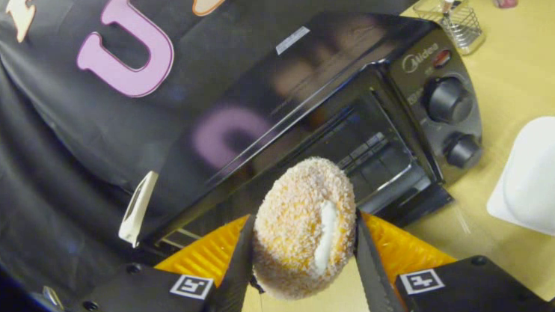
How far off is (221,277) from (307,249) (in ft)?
0.148

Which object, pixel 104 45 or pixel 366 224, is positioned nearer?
pixel 366 224

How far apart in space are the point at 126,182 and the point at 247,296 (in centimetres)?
72.7

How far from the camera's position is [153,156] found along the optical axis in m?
0.744

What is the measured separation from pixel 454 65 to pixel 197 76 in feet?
1.965

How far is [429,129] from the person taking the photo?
0.470 ft

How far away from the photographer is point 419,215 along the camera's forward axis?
20.1 cm

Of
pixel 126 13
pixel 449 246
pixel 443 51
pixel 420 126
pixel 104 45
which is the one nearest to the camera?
pixel 443 51

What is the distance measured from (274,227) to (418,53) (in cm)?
13.1

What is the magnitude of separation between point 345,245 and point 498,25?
503mm

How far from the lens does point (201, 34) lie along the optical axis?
50.8 centimetres

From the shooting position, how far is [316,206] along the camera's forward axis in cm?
11.9

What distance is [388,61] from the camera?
10.7 cm

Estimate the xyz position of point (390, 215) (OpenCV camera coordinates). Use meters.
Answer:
(0.107, 0.070, 0.217)

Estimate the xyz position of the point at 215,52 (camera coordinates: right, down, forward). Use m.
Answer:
(-0.161, -0.287, 0.547)

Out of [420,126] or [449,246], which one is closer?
[420,126]

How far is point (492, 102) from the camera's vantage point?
0.215m

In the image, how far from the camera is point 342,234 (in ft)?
0.374

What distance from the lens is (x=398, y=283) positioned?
0.068 metres

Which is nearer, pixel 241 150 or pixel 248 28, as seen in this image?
pixel 241 150

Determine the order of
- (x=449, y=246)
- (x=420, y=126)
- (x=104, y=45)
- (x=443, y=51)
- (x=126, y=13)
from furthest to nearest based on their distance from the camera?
(x=104, y=45) → (x=126, y=13) → (x=449, y=246) → (x=420, y=126) → (x=443, y=51)

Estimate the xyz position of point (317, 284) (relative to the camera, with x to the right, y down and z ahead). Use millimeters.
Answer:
(18, 78, 110)

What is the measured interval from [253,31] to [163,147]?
19.06 inches
